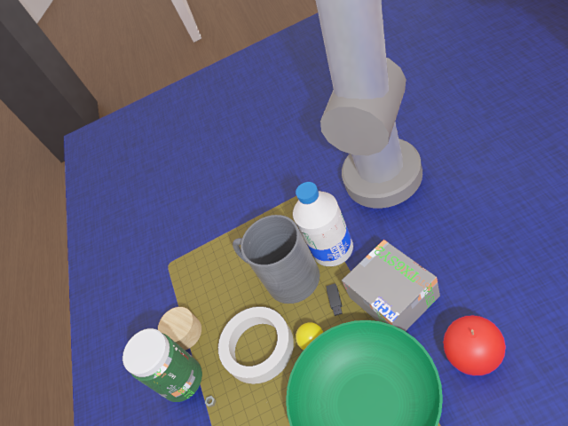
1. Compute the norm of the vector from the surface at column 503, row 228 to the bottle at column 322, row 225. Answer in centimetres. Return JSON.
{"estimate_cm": 26.8}
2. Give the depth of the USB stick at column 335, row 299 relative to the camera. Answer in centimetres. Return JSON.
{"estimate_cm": 78.2}
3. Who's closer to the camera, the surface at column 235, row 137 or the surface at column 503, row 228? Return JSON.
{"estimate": "surface at column 503, row 228"}
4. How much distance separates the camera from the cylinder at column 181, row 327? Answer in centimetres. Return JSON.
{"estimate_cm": 80.9}
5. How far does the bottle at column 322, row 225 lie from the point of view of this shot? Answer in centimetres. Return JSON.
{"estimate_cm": 74.6}
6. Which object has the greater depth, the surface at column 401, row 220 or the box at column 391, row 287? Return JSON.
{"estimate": "surface at column 401, row 220"}
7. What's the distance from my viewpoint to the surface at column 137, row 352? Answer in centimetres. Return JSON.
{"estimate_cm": 70.4}
